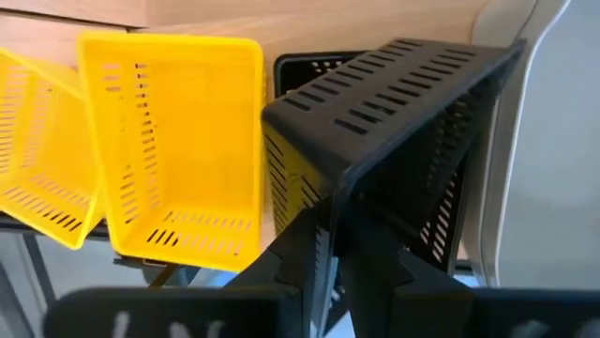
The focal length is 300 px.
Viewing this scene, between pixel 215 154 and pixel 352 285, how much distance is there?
7.60 inches

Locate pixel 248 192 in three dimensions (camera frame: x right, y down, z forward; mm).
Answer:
(-44, 20, 261)

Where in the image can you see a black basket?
(394,104)

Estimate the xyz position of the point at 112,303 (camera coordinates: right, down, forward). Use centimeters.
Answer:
(-2.1, 1.5, 3.4)

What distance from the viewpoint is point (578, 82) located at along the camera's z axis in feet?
0.664

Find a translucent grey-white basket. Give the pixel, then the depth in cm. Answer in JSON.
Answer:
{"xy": [553, 160], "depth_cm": 22.0}

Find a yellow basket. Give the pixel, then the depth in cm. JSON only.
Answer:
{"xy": [183, 141], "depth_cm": 25.5}

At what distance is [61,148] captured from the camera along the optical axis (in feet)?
1.035

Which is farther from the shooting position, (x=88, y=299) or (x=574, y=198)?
(x=574, y=198)

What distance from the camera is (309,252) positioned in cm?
7.2

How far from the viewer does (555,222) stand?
23.3 centimetres

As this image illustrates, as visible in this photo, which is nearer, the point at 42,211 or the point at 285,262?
the point at 285,262

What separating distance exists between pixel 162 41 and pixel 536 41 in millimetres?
183

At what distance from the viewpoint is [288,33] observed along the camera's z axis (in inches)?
8.59

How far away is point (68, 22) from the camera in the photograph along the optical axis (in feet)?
0.887

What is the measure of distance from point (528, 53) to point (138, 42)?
19.8 cm

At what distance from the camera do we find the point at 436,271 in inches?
2.47

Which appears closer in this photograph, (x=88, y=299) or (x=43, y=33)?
(x=88, y=299)

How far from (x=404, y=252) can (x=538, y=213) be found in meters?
0.226

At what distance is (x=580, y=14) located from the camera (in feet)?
0.630
